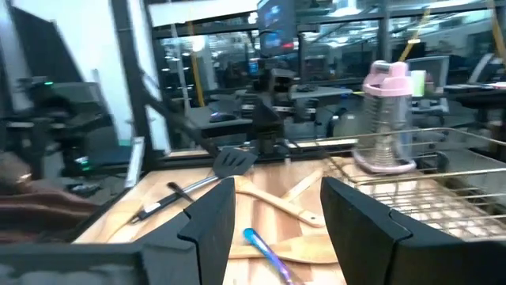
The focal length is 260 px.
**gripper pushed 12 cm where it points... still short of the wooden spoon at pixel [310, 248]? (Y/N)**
Y.

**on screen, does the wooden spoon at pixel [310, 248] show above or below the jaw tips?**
Below.

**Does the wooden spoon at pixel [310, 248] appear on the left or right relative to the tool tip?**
Right.

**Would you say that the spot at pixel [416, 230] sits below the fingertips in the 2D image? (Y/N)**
Y.

